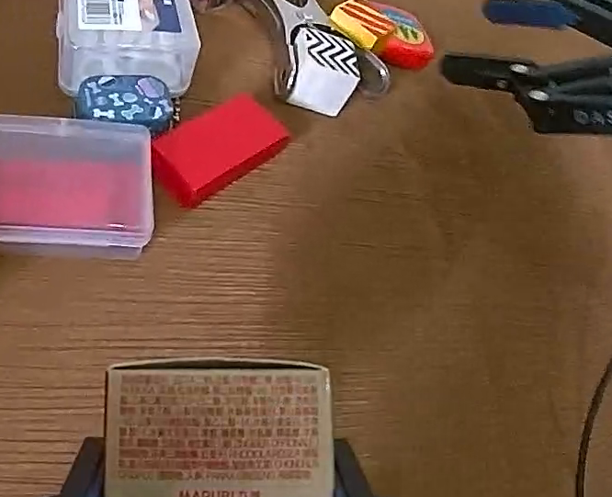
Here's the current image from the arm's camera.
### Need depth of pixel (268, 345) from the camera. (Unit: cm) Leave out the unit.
22.6

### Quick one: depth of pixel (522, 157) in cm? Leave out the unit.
36.7

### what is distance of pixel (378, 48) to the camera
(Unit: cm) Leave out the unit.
31.5

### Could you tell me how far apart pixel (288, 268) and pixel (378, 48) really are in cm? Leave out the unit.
15.2

